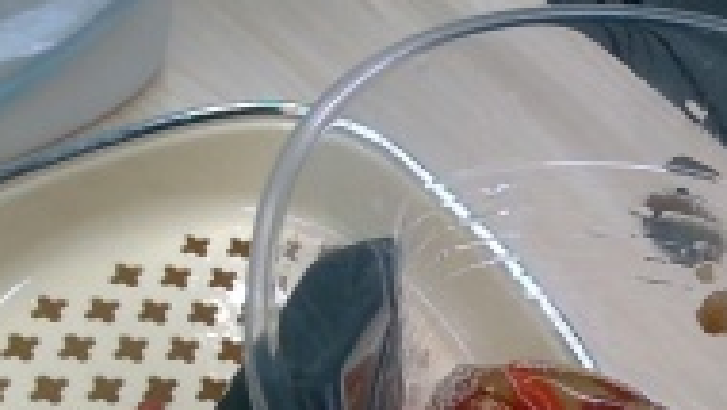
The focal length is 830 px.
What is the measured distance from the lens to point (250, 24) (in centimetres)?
44.7

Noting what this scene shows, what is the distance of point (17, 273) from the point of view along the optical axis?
0.205m

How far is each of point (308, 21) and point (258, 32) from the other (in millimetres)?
30

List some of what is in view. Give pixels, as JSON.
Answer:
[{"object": "clear plastic cup", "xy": [648, 362]}]

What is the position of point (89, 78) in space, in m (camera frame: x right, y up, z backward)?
(-0.105, 0.049, -0.355)

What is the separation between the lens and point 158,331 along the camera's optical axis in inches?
8.12

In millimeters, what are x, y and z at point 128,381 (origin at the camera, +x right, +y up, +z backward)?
(-51, -40, -197)

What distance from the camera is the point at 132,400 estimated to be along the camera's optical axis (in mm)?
194

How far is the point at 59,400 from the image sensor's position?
19.3 cm

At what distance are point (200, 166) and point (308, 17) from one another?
0.256 metres

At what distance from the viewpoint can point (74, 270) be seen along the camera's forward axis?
0.213m

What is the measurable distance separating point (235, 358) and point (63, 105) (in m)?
0.187

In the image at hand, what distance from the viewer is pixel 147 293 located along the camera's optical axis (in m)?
0.213

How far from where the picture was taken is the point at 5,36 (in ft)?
0.938
